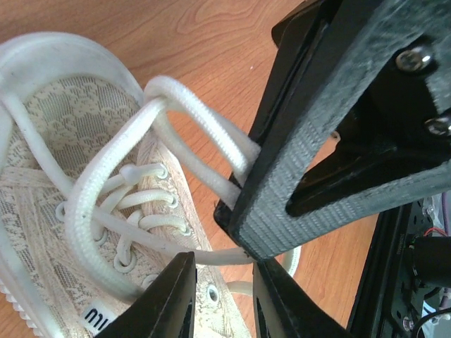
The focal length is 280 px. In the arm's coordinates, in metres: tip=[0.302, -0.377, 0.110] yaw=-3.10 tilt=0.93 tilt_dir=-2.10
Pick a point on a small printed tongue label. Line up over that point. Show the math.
Small printed tongue label: at (96, 317)
Going straight down, the gripper lands at: (186, 267)
Offset right in the picture ≈ -0.030 m
Offset up in the picture ≈ -0.020 m
Picture right, in the arm's axes = (cos(yaw), sin(yaw)) = (cos(-3.10), sin(-3.10)) = (-0.999, -0.042)
Picture up, in the arm's axes = (-sin(yaw), cos(yaw)) = (0.042, -0.999)
Move = offset right × picture right + offset up × picture up = -0.030 × (-0.999, -0.042) + (-0.020) × (0.042, -0.999) = (0.029, 0.021) m
Target = tip + move = (0.302, -0.377) + (0.029, 0.021) = (0.331, -0.356) m
Length of the move = √(0.029² + 0.021²) = 0.036 m
Lined up already (within 0.02 m)? 0.036 ≥ 0.02, so no
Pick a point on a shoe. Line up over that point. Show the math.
Shoe: at (69, 95)
Going straight down, the gripper lands at: (186, 267)
Offset right in the picture ≈ -0.053 m
Offset up in the picture ≈ 0.074 m
Picture right, in the arm's axes = (cos(yaw), sin(yaw)) = (cos(-3.10), sin(-3.10)) = (-0.999, -0.042)
Picture up, in the arm's axes = (-sin(yaw), cos(yaw)) = (0.042, -0.999)
Move = offset right × picture right + offset up × picture up = -0.053 × (-0.999, -0.042) + 0.074 × (0.042, -0.999) = (0.056, -0.072) m
Target = tip + move = (0.302, -0.377) + (0.056, -0.072) = (0.358, -0.449) m
Length of the move = √(0.056² + (-0.072)²) = 0.091 m
Lined up already (within 0.02 m)? 0.091 ≥ 0.02, so no
